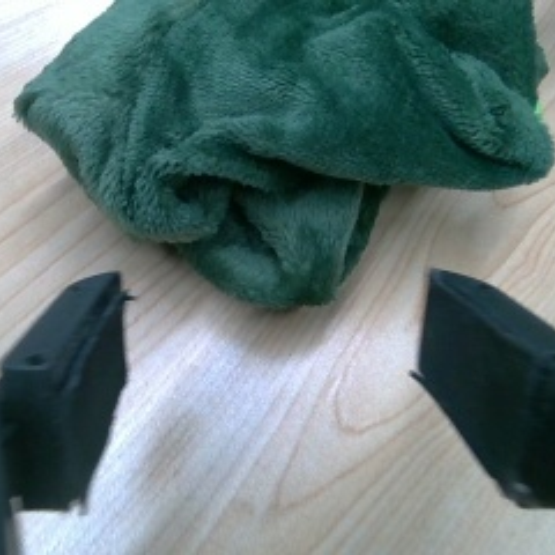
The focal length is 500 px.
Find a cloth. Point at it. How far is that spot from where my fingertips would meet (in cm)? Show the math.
Where the fingertips would meet: pixel (265, 311), depth ≈ 11.4 cm
Cloth: pixel (237, 116), depth ≈ 12.9 cm
Forward = object depth - fingertip depth = 12.9 - 11.4 = 1.5 cm
Right of the fingertips ≈ -0.6 cm
Down from the fingertips ≈ -4.9 cm
Total distance = √(forward² + right² + down²) = √(1.5² + (-0.6)² + (-4.9)²) = 5.2 cm
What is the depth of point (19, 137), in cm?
19.2
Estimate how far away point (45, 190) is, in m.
0.180
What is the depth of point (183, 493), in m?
0.132
